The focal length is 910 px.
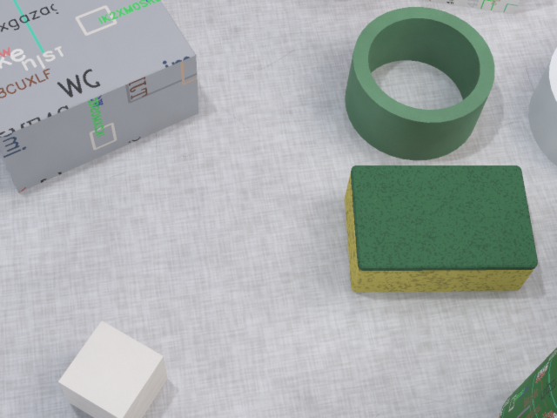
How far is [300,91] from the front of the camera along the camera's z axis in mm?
657

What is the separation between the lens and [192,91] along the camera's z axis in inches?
24.23

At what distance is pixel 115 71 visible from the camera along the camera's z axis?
574 millimetres

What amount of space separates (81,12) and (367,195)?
0.220 m

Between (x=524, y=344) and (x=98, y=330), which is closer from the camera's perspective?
(x=98, y=330)

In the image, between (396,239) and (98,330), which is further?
(396,239)

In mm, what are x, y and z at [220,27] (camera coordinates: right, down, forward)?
(-43, -135, 680)

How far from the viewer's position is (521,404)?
0.499m

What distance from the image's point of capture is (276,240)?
1.969 ft

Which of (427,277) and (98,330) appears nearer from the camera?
(98,330)

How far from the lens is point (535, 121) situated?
641mm

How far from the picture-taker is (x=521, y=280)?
57.5cm

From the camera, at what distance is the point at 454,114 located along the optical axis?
596 mm

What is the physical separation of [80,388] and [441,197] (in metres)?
0.248

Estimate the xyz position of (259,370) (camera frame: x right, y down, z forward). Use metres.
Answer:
(-0.011, 0.099, 0.559)

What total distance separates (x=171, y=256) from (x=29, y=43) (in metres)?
0.163

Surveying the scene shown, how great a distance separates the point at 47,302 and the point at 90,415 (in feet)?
0.258

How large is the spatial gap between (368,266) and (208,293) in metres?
0.105

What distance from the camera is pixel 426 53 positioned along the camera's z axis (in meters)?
0.664

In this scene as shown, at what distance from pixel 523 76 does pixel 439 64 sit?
6.3cm

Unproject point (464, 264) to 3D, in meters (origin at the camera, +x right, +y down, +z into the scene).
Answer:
(0.113, 0.034, 0.554)
